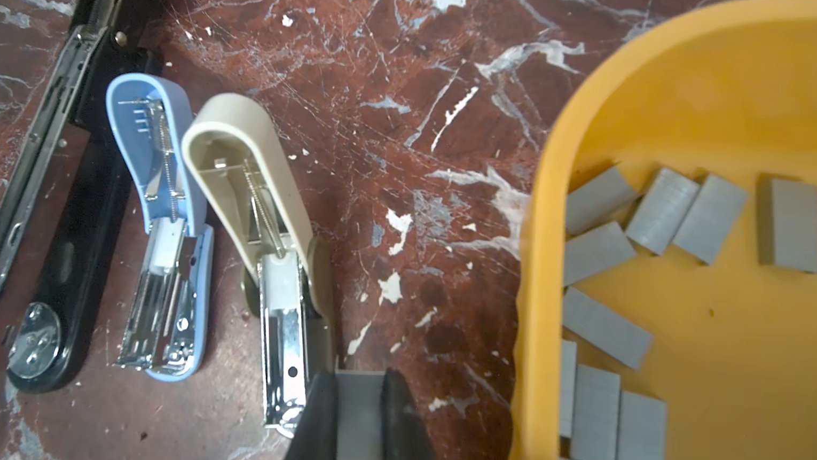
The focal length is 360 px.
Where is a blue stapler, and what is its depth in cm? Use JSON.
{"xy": [149, 103], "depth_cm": 13.8}
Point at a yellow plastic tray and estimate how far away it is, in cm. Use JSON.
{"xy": [743, 90], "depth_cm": 9.7}
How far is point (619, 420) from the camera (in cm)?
11.4
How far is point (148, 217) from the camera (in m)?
0.147
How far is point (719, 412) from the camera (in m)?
0.112
